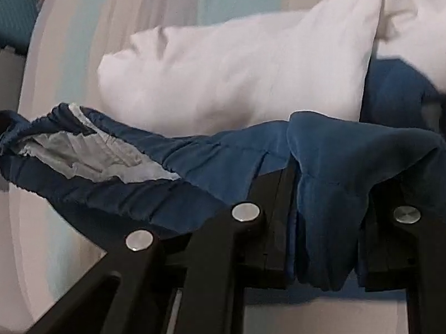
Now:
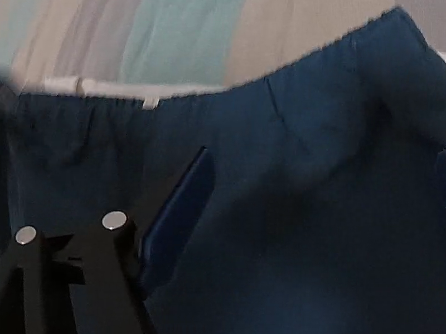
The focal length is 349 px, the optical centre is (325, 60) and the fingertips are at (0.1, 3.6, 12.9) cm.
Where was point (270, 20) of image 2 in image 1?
out of view
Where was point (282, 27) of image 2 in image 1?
out of view
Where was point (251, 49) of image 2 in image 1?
out of view
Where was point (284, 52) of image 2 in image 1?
out of view
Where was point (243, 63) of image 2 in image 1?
out of view
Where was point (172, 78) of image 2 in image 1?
[241, 12]
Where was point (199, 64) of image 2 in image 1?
out of view
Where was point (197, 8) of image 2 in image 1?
out of view
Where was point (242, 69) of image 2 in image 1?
out of view
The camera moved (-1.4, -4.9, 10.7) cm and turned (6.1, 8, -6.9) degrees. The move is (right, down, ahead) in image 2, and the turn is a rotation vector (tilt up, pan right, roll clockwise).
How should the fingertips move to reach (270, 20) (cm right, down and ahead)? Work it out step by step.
Match in image 1: out of view, so can't triangulate
Estimated depth ≈ 28.4 cm
Right of the camera = (x - centre x) × depth / focal length = (270 - 325) × 28.4 / 349 = -4.5 cm
Down from the camera = (y - centre y) × depth / focal length = (20 - 60) × 28.4 / 349 = -3.3 cm
From the fingertips = (right, down, depth) - fingertips = (-4.5, -3.3, 28.4) - (0.1, 3.6, 12.9) = (-4.6, -6.9, 15.5) cm
Between the fingers? no
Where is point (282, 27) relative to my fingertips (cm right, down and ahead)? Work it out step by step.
Match in image 1: out of view, so can't triangulate
Estimated depth ≈ 27.9 cm
Right of the camera = (x - centre x) × depth / focal length = (282 - 325) × 27.9 / 349 = -3.4 cm
Down from the camera = (y - centre y) × depth / focal length = (27 - 60) × 27.9 / 349 = -2.6 cm
From the fingertips = (right, down, depth) - fingertips = (-3.4, -2.6, 27.9) - (0.1, 3.6, 12.9) = (-3.5, -6.2, 15.0) cm
Between the fingers? no
